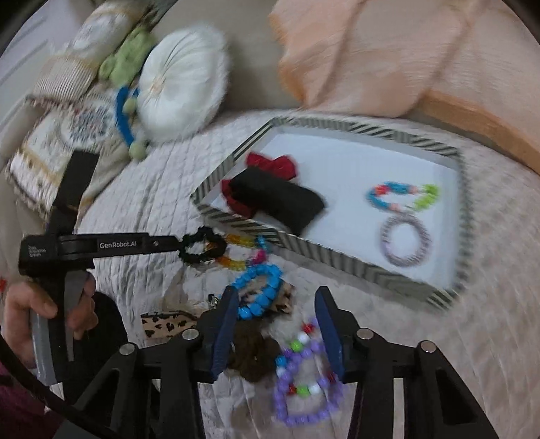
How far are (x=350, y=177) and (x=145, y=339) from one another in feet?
1.109

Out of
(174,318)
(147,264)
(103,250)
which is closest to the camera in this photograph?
(103,250)

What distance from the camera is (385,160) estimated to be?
0.279 metres

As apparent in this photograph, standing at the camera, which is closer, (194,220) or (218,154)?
(194,220)

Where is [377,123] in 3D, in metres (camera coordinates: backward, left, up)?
(-0.359, -0.205, 0.190)

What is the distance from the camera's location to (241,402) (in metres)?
0.138

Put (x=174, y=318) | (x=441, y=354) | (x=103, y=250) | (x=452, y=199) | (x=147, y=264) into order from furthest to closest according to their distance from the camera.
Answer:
(x=147, y=264), (x=452, y=199), (x=174, y=318), (x=103, y=250), (x=441, y=354)

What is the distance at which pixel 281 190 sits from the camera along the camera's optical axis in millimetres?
242

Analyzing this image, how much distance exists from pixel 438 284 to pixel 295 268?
0.480ft

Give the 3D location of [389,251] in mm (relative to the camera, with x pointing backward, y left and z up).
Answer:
(-191, -118, -30)

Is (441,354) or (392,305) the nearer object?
(441,354)

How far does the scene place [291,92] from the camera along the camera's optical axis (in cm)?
44.2

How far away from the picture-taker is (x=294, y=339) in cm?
16.6

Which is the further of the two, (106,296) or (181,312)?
(106,296)

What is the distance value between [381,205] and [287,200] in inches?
4.30

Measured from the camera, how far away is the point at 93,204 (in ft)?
1.778

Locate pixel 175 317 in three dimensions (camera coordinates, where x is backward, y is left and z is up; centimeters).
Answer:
(-16.2, 8.1, -8.2)

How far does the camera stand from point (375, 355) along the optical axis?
0.057 meters

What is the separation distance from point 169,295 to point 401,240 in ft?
0.883

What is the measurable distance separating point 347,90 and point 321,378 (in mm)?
475

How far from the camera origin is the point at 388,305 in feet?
0.534

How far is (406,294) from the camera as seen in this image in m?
0.159

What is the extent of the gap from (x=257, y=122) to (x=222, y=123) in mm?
114
